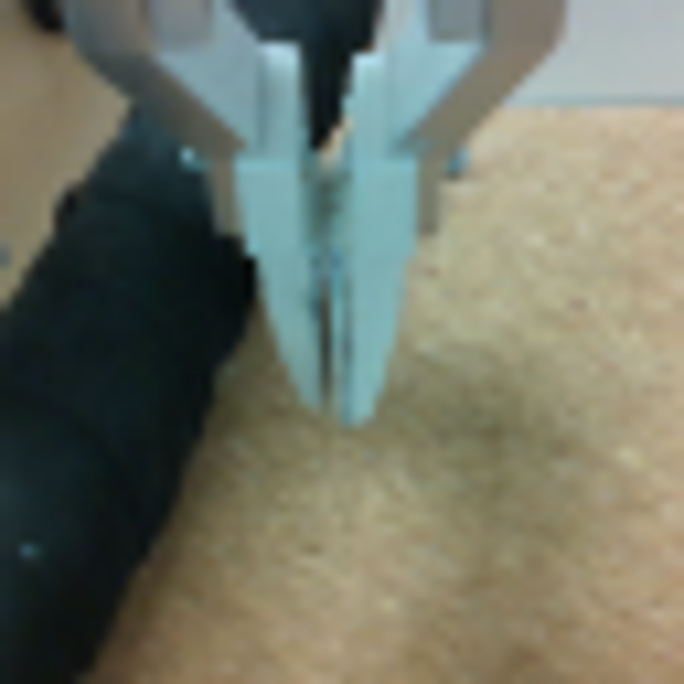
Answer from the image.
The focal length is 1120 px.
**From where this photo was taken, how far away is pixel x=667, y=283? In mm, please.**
Around 347 mm

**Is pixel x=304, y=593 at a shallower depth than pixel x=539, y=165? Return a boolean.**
True

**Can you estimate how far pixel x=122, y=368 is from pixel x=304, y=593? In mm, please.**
Around 75 mm

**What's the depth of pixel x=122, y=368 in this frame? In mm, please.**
Around 281 mm

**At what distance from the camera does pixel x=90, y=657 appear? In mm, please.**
Around 267 mm

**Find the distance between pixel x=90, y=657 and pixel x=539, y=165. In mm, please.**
Around 229 mm

